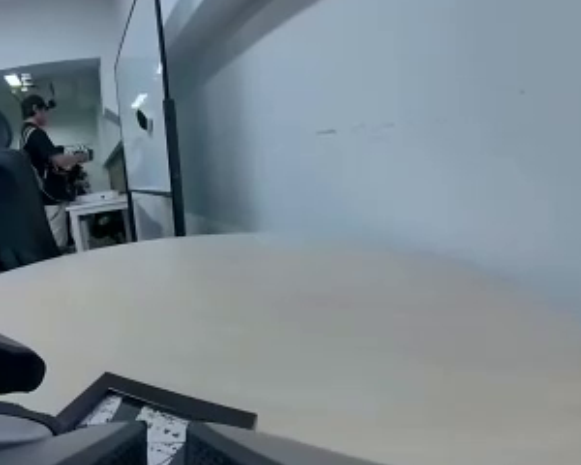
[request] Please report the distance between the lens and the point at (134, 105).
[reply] Approximately 1302mm
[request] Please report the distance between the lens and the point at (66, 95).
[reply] Approximately 3176mm
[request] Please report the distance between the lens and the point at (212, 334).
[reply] Approximately 297mm
